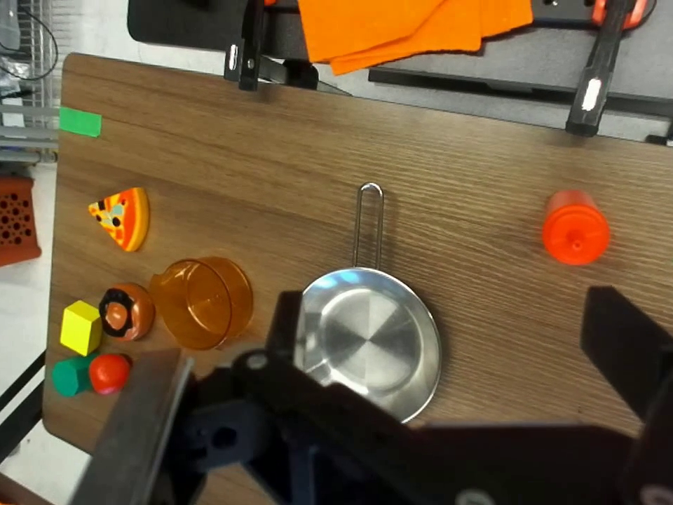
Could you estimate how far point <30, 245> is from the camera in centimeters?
158.8 centimetres.
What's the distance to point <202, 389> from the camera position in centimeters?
11.4 centimetres.
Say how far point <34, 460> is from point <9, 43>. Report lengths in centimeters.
135.0 centimetres.
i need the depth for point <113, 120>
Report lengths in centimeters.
52.8 centimetres.
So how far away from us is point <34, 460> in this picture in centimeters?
181.0 centimetres.
